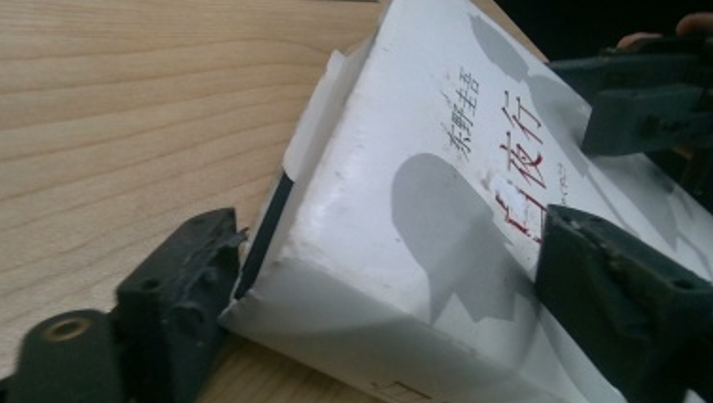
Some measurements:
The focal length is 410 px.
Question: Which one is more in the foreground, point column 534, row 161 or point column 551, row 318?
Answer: point column 551, row 318

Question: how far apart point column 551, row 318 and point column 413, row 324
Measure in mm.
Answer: 40 mm

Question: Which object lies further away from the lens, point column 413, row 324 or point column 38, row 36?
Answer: point column 38, row 36

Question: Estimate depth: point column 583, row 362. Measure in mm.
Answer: 93 mm

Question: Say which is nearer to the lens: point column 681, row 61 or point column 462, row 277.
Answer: point column 462, row 277

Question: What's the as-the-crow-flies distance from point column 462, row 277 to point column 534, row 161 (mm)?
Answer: 67 mm

